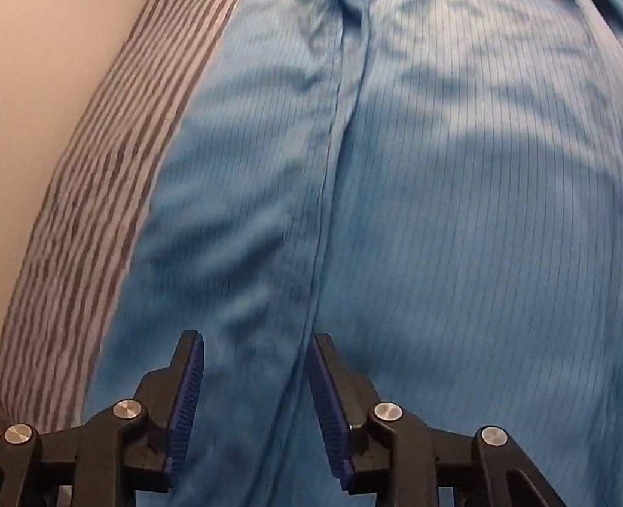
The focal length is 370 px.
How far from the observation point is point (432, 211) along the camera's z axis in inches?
6.61

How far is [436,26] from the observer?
202 millimetres

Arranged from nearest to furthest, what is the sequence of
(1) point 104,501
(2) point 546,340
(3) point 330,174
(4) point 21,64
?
(1) point 104,501, (2) point 546,340, (3) point 330,174, (4) point 21,64

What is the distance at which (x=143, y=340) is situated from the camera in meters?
0.210

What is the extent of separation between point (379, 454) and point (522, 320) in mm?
101

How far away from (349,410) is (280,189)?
0.487ft

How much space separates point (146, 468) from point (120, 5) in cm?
74.2

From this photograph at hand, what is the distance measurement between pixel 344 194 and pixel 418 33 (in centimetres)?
12.6

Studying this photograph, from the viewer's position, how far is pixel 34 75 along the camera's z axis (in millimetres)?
405

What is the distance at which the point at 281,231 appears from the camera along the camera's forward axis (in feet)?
0.649

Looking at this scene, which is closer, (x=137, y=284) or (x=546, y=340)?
(x=546, y=340)

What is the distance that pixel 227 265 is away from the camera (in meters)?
0.204

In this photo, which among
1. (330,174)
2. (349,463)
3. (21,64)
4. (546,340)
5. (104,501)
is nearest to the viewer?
(104,501)

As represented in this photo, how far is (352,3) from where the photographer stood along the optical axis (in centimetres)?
23.8

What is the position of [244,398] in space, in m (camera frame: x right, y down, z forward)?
(-0.031, 0.072, 0.172)

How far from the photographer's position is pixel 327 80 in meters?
0.220

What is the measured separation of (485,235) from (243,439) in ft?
0.484

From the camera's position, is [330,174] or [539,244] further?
[330,174]

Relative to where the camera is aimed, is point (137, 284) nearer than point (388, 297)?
No

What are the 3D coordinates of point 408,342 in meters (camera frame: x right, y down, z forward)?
(0.042, 0.038, 0.154)

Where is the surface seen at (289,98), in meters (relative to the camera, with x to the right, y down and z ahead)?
(-0.012, -0.101, 0.227)

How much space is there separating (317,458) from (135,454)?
10.6 cm

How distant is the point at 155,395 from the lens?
0.080m
